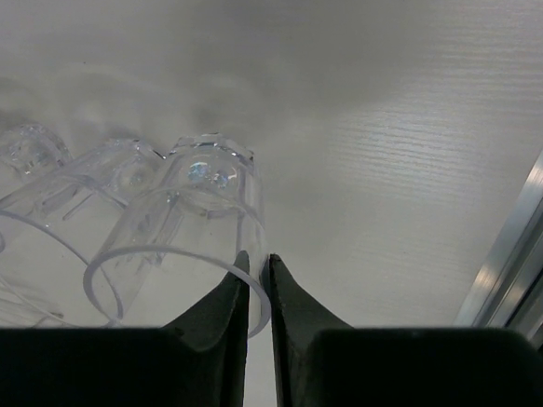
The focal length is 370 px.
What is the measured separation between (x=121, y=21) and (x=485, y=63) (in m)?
0.167

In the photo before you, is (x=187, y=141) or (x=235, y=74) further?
(x=187, y=141)

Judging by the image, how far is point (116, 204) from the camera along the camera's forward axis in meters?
0.262

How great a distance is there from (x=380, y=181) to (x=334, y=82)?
0.057m

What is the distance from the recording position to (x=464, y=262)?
0.206 m

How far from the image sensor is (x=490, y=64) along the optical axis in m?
0.146

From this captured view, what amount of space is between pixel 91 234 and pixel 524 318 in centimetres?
31.3

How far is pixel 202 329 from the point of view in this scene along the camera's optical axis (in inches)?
2.98

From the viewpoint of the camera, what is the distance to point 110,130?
0.223 meters

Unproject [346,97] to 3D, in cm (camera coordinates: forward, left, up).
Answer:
(17.0, -3.5, 4.9)

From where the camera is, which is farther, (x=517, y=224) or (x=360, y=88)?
(x=517, y=224)

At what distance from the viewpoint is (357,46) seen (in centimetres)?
15.6

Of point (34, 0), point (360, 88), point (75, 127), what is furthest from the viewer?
point (75, 127)

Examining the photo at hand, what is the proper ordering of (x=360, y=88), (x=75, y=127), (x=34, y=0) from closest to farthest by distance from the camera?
(x=360, y=88), (x=34, y=0), (x=75, y=127)

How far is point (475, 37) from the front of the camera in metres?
0.142

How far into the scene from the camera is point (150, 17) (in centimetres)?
17.4

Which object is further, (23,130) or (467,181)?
(23,130)

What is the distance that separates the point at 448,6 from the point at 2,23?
22.8 cm

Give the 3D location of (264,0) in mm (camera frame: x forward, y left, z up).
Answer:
(155, 3, 87)

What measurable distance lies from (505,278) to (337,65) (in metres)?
0.154

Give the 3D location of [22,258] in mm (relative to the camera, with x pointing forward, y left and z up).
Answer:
(359, 253, -56)

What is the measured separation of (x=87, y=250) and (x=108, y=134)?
13.4cm

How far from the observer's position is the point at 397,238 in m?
0.210
